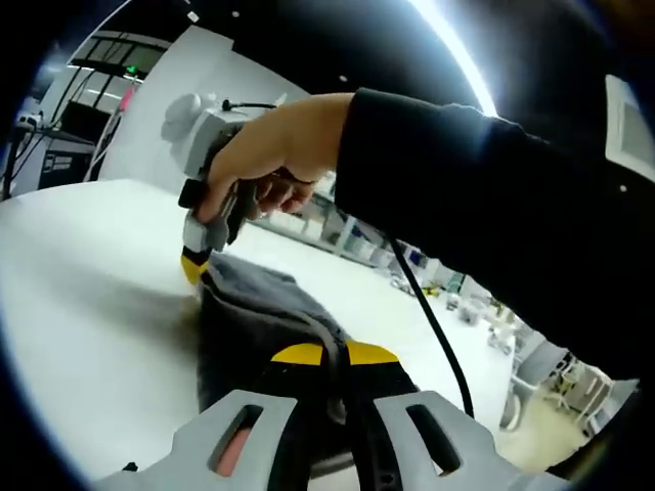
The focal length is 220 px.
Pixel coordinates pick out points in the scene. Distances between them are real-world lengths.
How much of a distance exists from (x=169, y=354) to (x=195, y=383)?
34mm

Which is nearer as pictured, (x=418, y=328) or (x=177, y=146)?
(x=177, y=146)

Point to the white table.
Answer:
(92, 307)

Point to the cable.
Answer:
(436,326)

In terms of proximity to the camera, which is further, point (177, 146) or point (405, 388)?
point (177, 146)

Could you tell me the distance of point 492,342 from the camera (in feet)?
1.967

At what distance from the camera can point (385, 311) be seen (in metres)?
0.561

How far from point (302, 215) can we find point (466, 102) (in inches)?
107.53

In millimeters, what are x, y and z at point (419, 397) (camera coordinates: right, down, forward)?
(29, 51, 55)

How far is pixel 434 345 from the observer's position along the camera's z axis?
424 mm

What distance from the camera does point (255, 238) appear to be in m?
0.770

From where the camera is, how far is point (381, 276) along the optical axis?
55.44 inches

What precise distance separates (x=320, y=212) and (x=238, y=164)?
3.143 meters

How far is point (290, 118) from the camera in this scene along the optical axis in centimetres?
11.3

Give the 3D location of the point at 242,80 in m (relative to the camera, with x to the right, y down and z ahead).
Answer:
(-1.142, -2.117, 2.012)

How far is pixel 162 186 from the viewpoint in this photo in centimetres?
189.5

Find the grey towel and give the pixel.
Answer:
(255, 318)

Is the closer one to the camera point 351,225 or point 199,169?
point 199,169

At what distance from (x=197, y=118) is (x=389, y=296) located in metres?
0.817

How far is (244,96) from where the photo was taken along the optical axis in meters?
2.124
